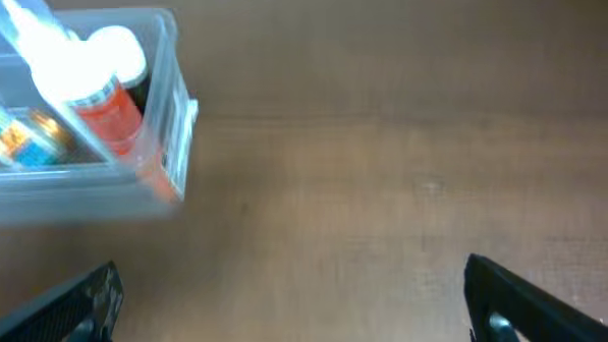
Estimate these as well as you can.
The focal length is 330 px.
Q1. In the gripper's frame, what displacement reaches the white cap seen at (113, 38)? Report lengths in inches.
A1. Move the gripper 4.0 in to the left, 2.1 in up and 5.4 in forward.

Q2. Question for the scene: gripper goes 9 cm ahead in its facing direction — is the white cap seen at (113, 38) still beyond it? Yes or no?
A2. yes

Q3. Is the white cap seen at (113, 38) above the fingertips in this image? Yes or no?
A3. Yes.

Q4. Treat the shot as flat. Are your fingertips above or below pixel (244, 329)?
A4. In the shot, the fingertips are above pixel (244, 329).

